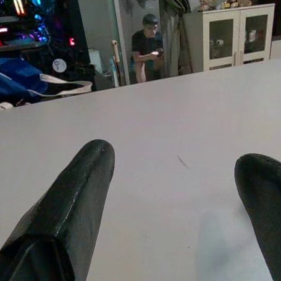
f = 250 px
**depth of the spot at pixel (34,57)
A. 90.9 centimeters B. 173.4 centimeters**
A

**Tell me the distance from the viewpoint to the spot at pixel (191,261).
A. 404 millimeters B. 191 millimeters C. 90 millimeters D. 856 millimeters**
B

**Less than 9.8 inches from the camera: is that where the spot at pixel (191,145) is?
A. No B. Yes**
A

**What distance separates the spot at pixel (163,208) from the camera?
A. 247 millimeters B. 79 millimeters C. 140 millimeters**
A

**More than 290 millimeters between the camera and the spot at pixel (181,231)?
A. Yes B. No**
B

